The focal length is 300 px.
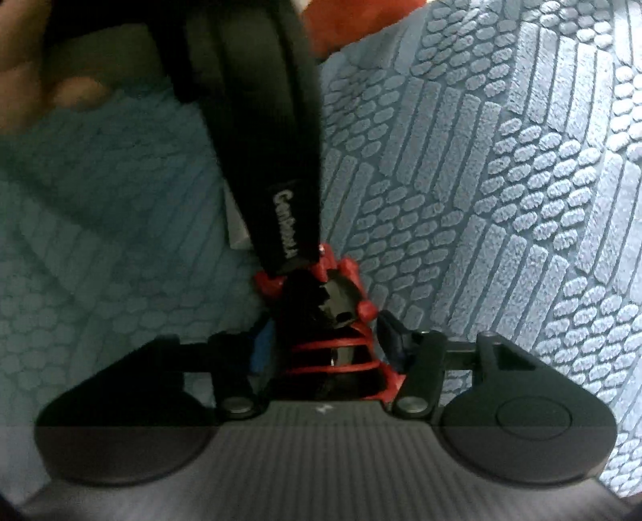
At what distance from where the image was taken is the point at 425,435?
4.6 centimetres

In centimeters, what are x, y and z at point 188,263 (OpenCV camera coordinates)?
(-7.4, 0.9, 14.6)

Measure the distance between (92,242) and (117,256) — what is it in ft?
0.051

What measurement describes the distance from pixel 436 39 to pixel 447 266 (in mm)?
137

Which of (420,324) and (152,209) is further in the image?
(420,324)

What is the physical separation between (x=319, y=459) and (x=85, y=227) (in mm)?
143

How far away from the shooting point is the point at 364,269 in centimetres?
18.3

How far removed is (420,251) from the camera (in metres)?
0.163

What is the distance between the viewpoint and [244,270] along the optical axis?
16.7 cm

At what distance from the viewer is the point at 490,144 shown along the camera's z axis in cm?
13.3

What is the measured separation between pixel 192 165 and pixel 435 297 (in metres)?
0.163

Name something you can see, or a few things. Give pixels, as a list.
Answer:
- white block [236, 231]

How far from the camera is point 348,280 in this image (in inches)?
5.95

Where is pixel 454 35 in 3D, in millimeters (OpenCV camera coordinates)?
(75, -124, 131)

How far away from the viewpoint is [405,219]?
16.6cm

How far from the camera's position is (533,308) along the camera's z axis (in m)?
0.124

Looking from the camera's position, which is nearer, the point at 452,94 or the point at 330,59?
the point at 452,94

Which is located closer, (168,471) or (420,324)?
(168,471)
